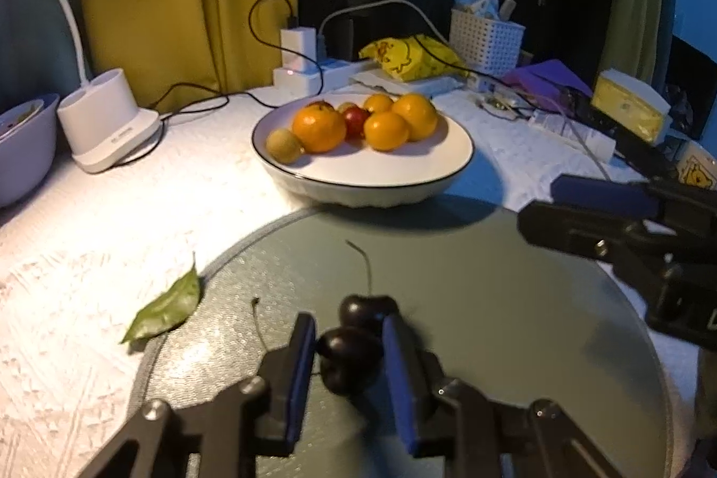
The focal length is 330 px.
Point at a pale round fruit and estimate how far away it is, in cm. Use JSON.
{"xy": [283, 146], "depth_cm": 23.5}
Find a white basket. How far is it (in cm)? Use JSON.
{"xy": [486, 45], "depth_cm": 40.1}
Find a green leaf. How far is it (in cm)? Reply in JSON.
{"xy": [176, 304], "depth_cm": 15.7}
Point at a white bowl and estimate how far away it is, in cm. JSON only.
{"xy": [353, 175], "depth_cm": 24.3}
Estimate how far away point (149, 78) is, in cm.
30.8
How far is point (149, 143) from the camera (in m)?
0.288
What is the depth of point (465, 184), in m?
0.254
